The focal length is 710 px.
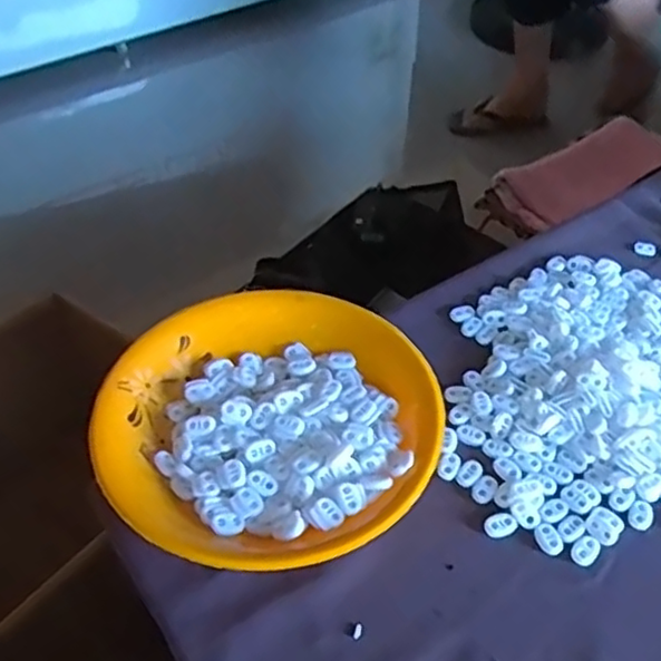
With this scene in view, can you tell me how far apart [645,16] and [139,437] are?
4.732 ft

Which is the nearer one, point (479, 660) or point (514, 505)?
point (479, 660)

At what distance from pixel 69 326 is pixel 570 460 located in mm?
736

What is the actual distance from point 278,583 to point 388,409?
5.93 inches

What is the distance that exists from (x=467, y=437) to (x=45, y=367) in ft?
2.344

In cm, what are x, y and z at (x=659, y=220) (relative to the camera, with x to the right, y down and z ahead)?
(34.1, -11.3, 73.1)

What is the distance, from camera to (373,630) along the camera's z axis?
0.432m

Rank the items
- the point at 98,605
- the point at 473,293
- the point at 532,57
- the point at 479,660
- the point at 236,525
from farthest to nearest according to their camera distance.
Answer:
the point at 532,57, the point at 98,605, the point at 473,293, the point at 236,525, the point at 479,660

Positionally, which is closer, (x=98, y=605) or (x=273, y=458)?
(x=273, y=458)

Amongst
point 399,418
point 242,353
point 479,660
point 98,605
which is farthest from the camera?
point 98,605

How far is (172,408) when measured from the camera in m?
0.547

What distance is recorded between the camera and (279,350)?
588 millimetres

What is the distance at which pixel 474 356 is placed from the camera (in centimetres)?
60.3

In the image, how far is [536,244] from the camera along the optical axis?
700 mm

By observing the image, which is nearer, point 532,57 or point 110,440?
point 110,440

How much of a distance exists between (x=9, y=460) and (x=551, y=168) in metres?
1.012

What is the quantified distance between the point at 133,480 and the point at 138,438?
4.5 centimetres

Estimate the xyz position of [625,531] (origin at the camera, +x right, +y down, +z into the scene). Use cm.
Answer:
(20.5, 14.0, 48.0)

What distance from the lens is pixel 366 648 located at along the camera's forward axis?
1.393ft

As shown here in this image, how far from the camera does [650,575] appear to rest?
458 mm

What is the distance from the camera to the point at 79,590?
71.4 cm

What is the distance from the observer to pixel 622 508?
1.609ft

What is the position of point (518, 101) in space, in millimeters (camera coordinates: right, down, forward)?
(516, -619, 1951)
